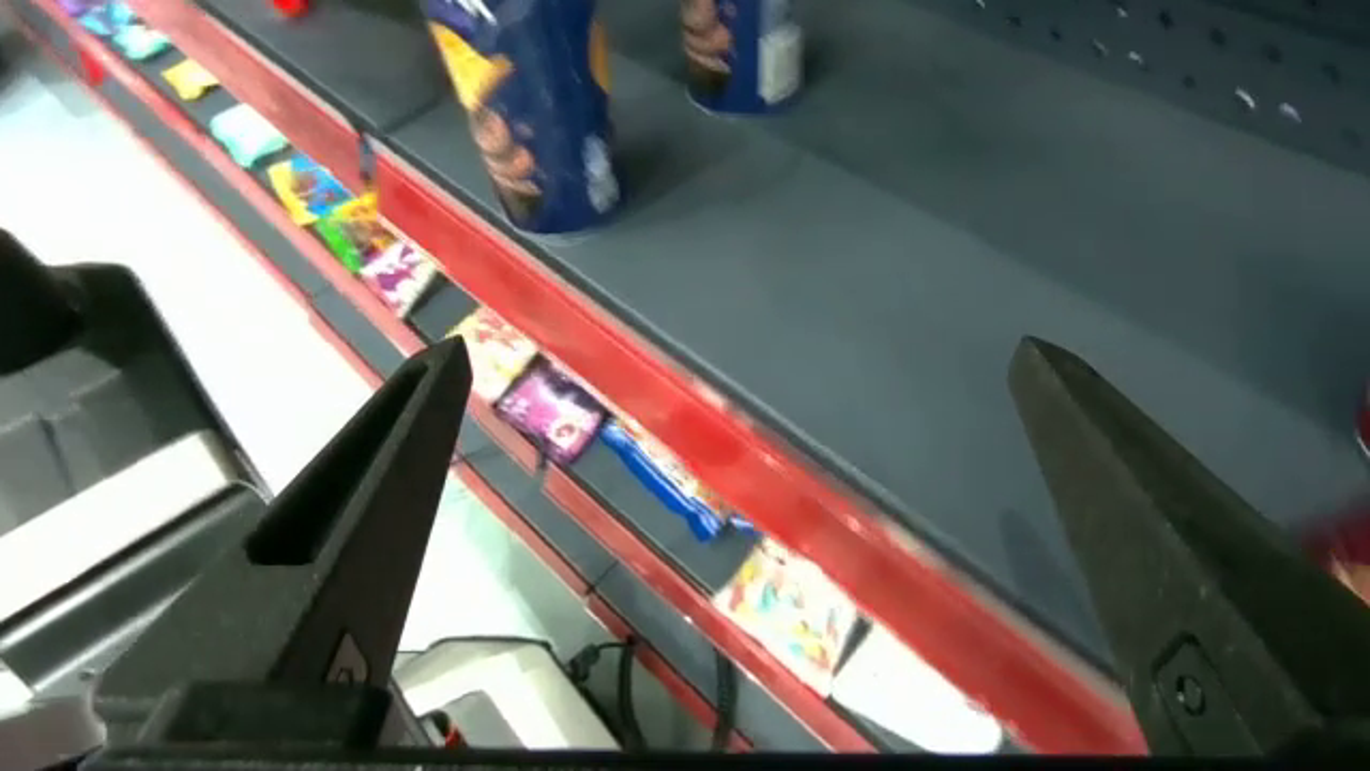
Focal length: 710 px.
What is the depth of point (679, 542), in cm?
69.0
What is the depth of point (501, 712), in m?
0.928
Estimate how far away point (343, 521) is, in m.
0.083
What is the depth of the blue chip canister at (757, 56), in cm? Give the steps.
Actual size ≈ 6.1 cm
Opposite edges: (686, 56), (801, 56)
Apparent size = 801 - 686 = 115 px
Depth = focal length × actual size / apparent size = 710 × 6.1 / 115 = 37.7 cm
